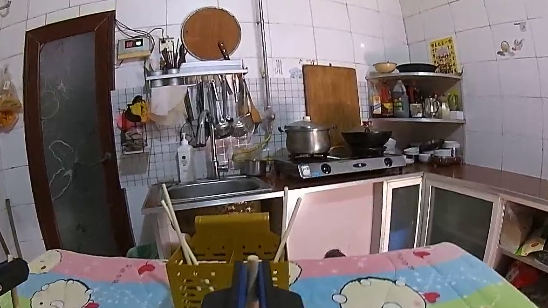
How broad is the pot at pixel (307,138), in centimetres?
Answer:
23.4 cm
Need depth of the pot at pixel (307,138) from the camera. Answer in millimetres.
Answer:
1444 mm
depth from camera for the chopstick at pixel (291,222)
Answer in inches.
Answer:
15.3 in
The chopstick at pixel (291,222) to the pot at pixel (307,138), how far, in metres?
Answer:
1.127 m
